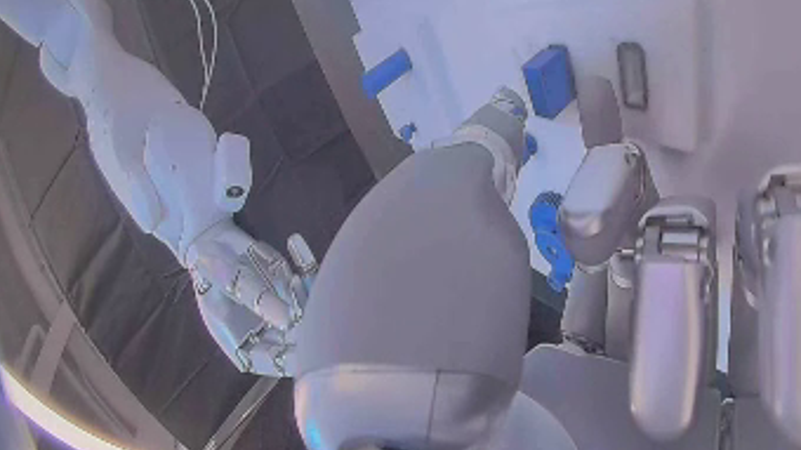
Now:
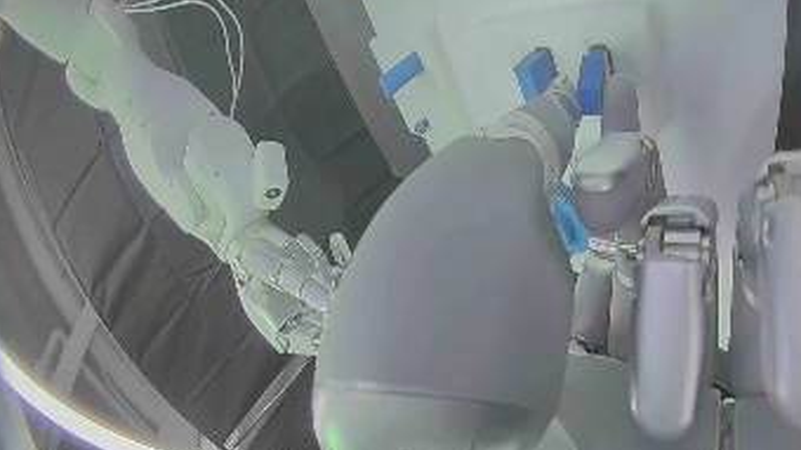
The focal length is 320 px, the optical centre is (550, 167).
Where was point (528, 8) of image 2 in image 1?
out of view
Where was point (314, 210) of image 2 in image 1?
[291, 215]
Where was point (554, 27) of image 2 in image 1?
[574, 20]
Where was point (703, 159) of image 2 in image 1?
[740, 178]
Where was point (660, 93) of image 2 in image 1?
[700, 101]
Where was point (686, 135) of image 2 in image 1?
[724, 151]
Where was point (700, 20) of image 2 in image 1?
[756, 19]
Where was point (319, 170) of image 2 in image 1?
[300, 172]
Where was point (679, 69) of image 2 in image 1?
[724, 75]
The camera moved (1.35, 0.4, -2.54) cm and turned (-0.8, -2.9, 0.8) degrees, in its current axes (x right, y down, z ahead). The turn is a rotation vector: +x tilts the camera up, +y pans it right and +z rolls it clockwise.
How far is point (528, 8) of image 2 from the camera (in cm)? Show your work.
Same point in image 1: out of view, so can't triangulate
Estimated depth ≈ 15.9 cm
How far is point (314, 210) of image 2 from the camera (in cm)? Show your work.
Same point in image 1: (291, 215)
Lens distortion: too large to triangulate
Estimated depth ≈ 103.7 cm
